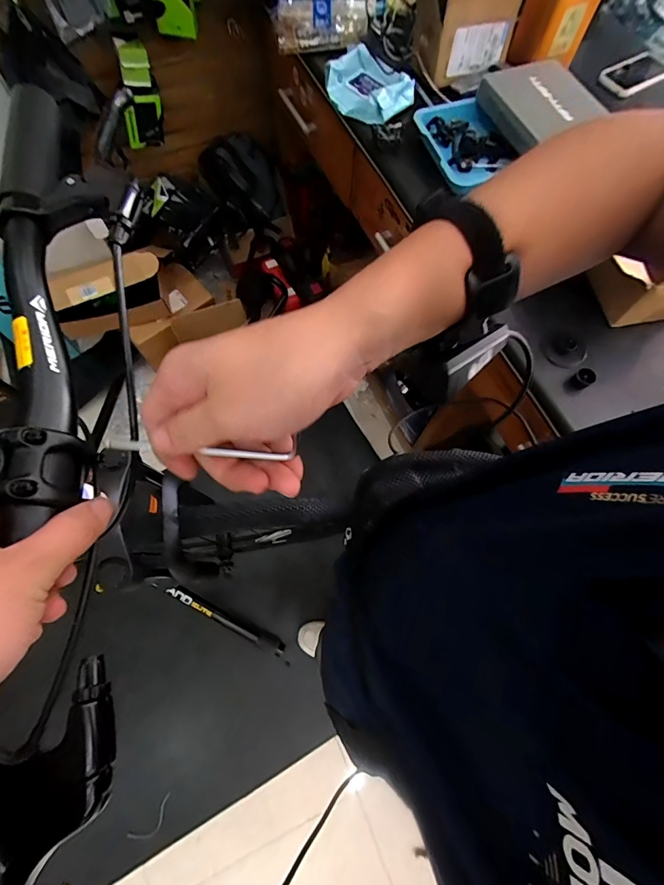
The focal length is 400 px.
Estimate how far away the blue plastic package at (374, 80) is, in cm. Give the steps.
Endpoints: (327, 62), (401, 113)
Actual size ≈ 18.2 cm
Size in pixels = sqrt((401 - 327)^2 + (113 - 62)^2) = 90 px
Depth = focal length * actual size / size in pixels = 400 * 18.2 / 90 = 80.9 cm
